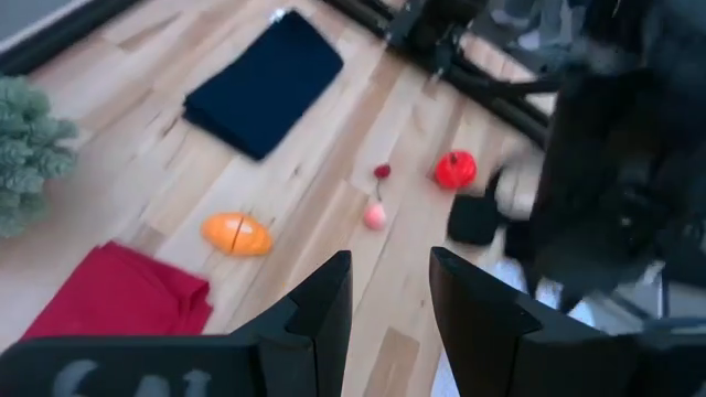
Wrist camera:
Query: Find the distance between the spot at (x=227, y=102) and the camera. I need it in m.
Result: 0.452
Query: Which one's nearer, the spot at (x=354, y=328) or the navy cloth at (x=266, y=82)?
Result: spot at (x=354, y=328)
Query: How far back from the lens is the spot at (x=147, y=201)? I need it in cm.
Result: 38.5
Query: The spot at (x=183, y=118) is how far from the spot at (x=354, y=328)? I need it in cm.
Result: 32.8
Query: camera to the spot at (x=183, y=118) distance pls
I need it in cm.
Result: 44.0
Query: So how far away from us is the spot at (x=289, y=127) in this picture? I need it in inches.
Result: 19.0
